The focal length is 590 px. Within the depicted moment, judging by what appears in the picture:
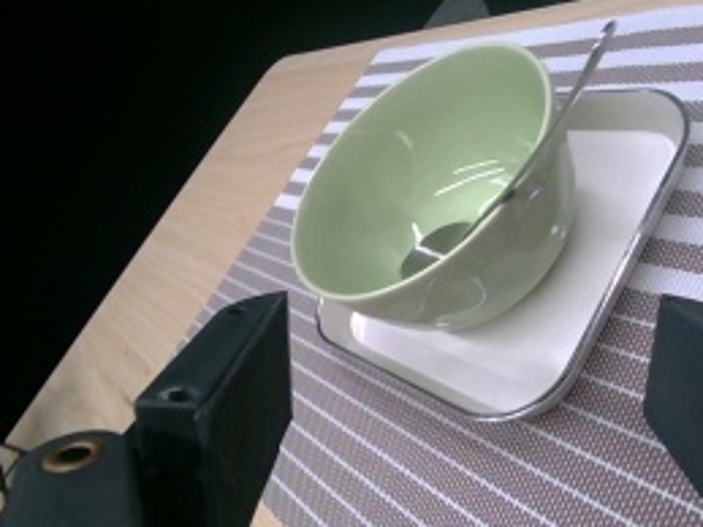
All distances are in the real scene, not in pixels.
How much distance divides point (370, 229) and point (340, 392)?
3.15 inches

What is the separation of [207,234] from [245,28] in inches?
34.56

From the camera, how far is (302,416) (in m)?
0.29

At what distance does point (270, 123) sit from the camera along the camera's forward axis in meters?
0.54

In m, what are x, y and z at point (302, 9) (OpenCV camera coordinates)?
(-0.101, -0.547, 1.310)

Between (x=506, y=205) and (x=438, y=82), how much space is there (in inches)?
3.94

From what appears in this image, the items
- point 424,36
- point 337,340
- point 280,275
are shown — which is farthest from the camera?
point 424,36

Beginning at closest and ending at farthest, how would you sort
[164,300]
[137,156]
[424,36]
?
[424,36]
[164,300]
[137,156]

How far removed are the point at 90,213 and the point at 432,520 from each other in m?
1.07

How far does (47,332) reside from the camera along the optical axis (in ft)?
3.70

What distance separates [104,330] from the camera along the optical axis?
541 mm

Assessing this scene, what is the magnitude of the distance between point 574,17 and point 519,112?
131 mm

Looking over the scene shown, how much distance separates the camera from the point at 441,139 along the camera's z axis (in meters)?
0.28

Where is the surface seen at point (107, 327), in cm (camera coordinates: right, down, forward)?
(-21.3, 5.7, 54.0)

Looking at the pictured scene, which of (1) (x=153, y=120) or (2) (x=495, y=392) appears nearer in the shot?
(2) (x=495, y=392)

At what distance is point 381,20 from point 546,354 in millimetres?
1383

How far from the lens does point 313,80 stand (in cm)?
53.2

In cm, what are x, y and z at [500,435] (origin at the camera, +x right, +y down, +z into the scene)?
(5.6, 6.4, 21.4)

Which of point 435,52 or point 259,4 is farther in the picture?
point 259,4

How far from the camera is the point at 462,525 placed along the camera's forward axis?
204 mm

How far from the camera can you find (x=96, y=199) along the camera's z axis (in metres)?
1.14

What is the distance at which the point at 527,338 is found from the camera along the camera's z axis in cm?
22.5
